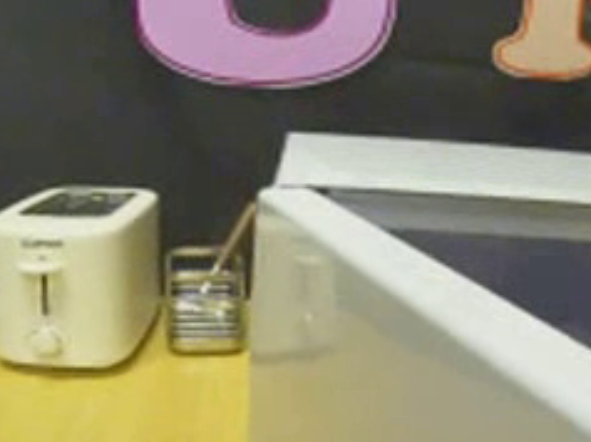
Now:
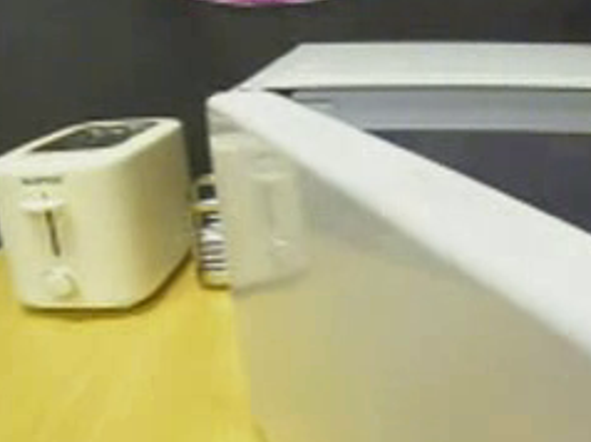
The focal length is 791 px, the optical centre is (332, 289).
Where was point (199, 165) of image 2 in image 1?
[186, 238]
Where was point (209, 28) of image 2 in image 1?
[186, 104]
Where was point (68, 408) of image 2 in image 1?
out of view
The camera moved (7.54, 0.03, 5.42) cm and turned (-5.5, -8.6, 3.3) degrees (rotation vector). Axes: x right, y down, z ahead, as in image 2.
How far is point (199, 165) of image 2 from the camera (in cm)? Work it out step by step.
Match in image 1: (186, 238)
Lens distortion: too large to triangulate
Estimated depth ~ 80.0 cm
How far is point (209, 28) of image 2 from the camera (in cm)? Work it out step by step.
Match in image 1: (186, 104)
Lens distortion: too large to triangulate
Estimated depth ~ 73.1 cm
